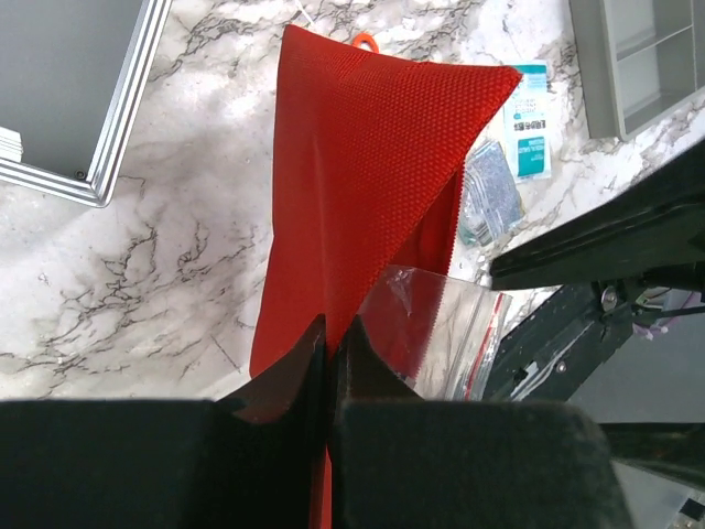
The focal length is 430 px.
Prompt: Is the spot at (73, 245) in excess of 30 cm from the lens?
[1] Yes
[2] No
Response: 2

Prompt: How far away does the spot at (160, 449) sit from the point where this was shot?
[1] 3 cm
[2] 2 cm
[3] 5 cm
Response: 1

Prompt: Do you think the spot at (19, 217) or the spot at (687, 279) is closer to the camera?
[1] the spot at (687, 279)
[2] the spot at (19, 217)
Response: 2

Prompt: Depth reading at the spot at (503, 87)?
[1] 9 cm
[2] 5 cm
Response: 1

Prompt: is the spot at (659, 68) behind the spot at (506, 151) depth-wise
[1] Yes
[2] No
Response: 1

